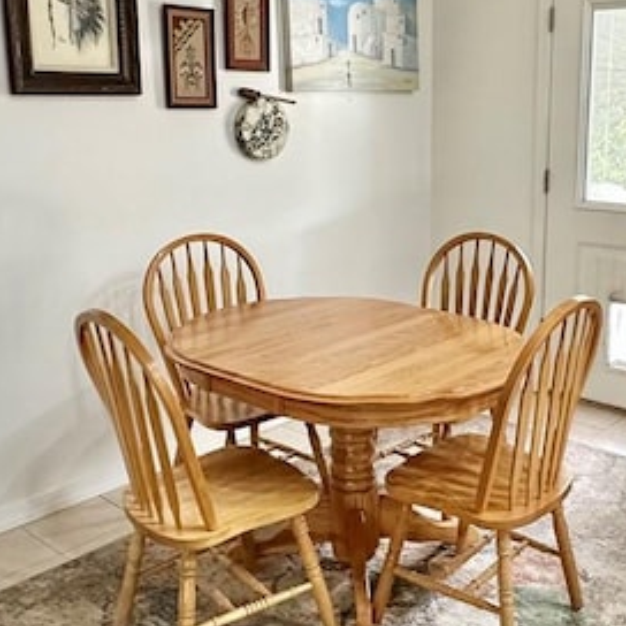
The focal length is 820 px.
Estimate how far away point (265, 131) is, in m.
3.279
